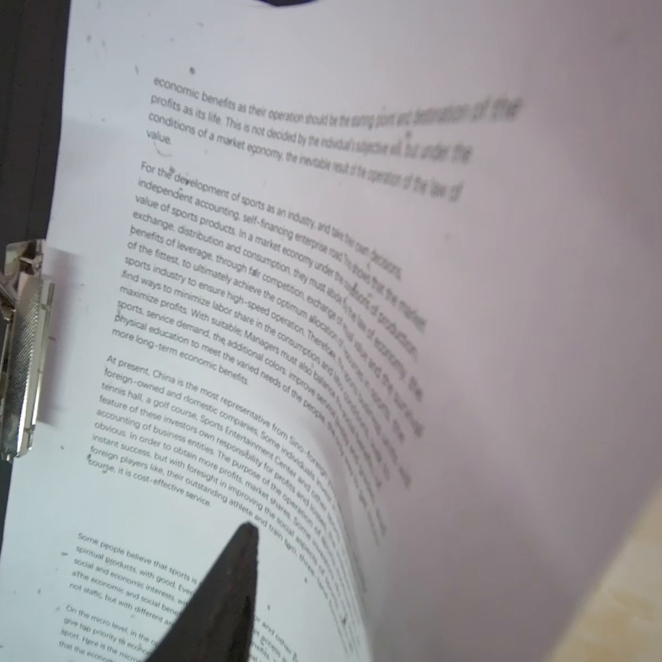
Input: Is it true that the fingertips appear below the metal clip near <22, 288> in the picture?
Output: Yes.
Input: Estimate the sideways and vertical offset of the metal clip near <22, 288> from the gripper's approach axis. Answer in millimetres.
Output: You'd move 112 millimetres to the left and 40 millimetres up.
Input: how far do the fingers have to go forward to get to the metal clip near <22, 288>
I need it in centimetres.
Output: Approx. 6.7 centimetres.
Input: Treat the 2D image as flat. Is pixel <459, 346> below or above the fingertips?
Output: In the 2D image, pixel <459, 346> is above the fingertips.
